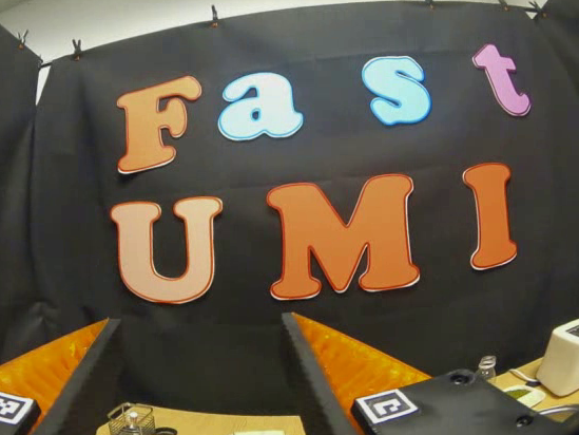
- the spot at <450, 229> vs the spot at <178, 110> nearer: The spot at <450, 229>.
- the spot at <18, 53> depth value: 80.5 cm.
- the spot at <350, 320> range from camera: 72.8 cm.
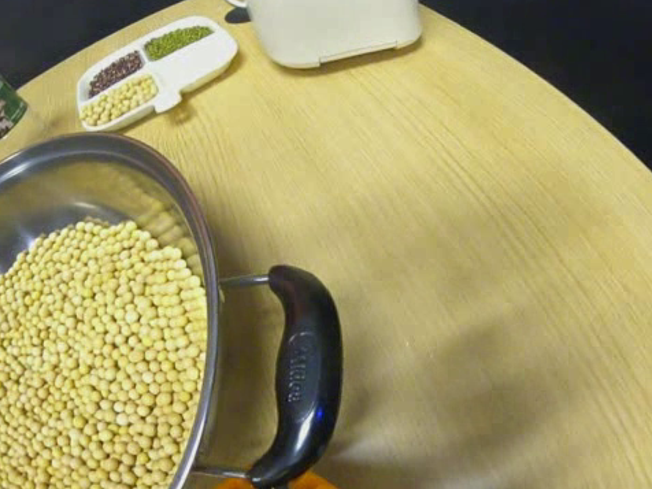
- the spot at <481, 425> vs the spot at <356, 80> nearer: The spot at <481, 425>.
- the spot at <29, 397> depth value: 18.9 cm.
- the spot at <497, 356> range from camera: 16.5 cm.
